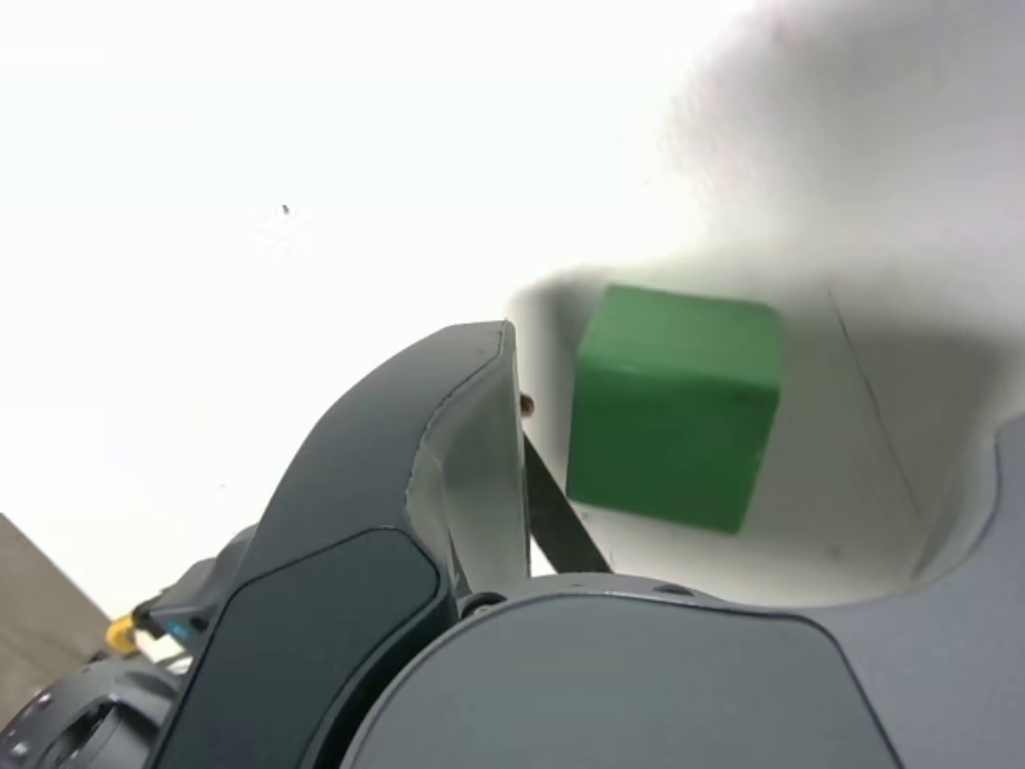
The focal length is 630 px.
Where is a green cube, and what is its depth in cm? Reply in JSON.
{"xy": [678, 372], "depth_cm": 12.4}
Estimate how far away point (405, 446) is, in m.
0.09
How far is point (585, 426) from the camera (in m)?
0.14
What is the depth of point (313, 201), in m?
0.17
